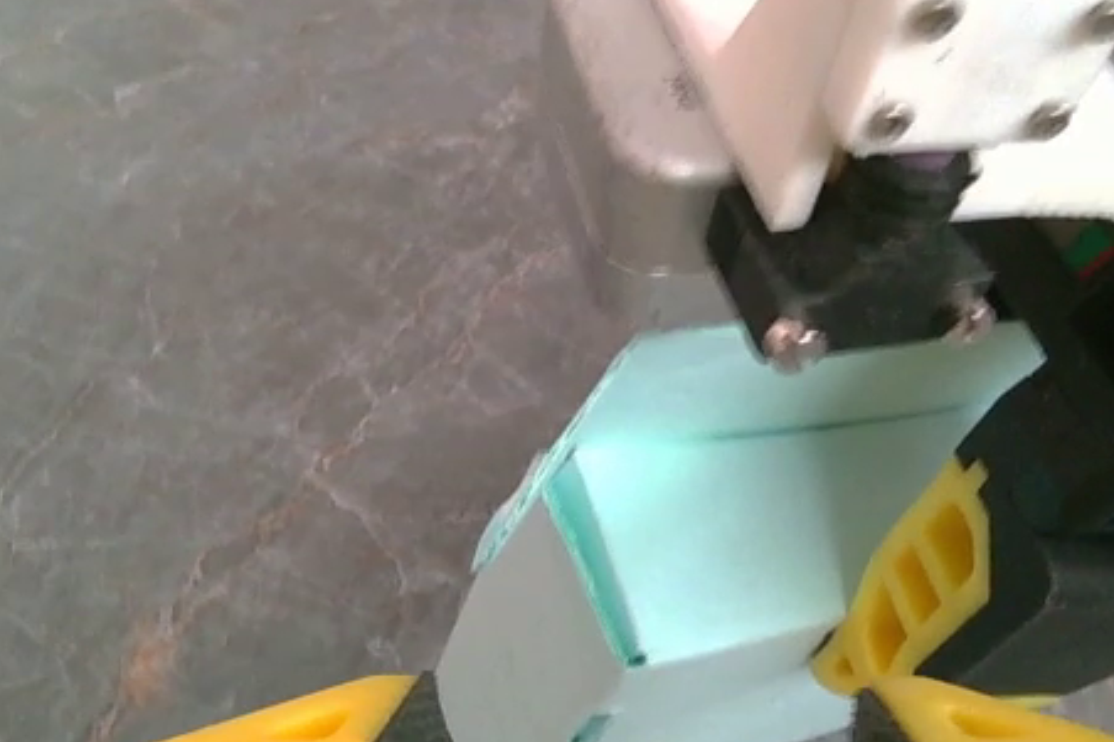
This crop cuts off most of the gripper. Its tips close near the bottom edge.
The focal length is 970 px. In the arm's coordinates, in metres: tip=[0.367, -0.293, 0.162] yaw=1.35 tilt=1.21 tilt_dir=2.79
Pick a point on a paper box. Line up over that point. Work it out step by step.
Paper box: pixel (696, 585)
Spot straight below the gripper: below the picture
Offset right in the picture ≈ 0.022 m
Offset up in the picture ≈ 0.042 m
Picture right, in the arm's axes = (cos(yaw), sin(yaw)) = (cos(1.35), sin(1.35)) = (0.219, 0.976)
Picture up, in the arm's axes = (-sin(yaw), cos(yaw)) = (-0.976, 0.219)
Move = offset right * picture right + offset up * picture up = 0.022 * (0.219, 0.976) + 0.042 * (-0.976, 0.219) = (-0.036, 0.031) m
Target = tip + move = (0.367, -0.293) + (-0.036, 0.031) = (0.331, -0.262) m
Length of the move = sqrt((-0.036)^2 + 0.031^2) = 0.048 m
Lined up before moving (within 0.02 m)? 0.048 >= 0.02, so no
